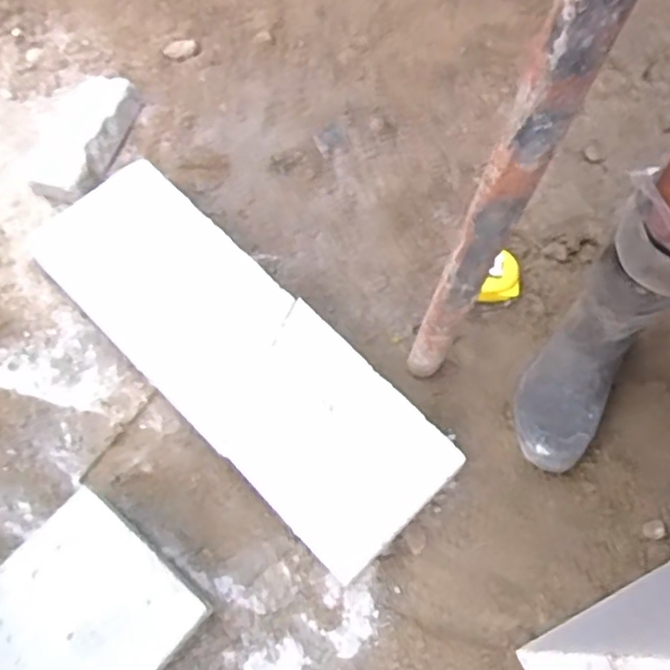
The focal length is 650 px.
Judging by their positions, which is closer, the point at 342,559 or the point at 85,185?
the point at 342,559

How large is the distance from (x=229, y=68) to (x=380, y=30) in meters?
0.264

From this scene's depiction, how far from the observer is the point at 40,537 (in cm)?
71.3

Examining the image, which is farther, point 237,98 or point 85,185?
point 237,98

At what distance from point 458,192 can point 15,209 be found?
658 millimetres

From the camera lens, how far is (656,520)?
803 millimetres

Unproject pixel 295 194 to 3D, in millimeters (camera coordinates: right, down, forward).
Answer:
(-60, -214, 994)

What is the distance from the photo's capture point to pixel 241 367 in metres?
0.797

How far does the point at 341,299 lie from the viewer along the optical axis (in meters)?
0.942

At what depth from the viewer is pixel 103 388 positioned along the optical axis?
851mm

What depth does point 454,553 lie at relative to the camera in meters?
0.786

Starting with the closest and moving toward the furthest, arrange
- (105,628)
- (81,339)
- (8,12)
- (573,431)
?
1. (105,628)
2. (573,431)
3. (81,339)
4. (8,12)

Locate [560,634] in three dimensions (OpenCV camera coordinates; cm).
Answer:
(20.0, 26.6, 57.8)

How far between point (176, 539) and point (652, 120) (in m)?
0.973

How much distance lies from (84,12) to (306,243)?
1.951ft

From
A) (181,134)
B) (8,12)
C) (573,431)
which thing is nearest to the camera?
(573,431)

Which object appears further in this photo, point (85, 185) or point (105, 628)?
point (85, 185)

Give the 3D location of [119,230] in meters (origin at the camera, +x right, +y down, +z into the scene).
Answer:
(-0.289, -0.140, 0.874)

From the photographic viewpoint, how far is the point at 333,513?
2.402 ft

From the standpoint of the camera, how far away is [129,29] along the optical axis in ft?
3.596

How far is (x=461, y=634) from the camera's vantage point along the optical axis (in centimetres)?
75.1

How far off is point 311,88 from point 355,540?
0.713 metres

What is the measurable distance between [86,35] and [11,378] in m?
0.616
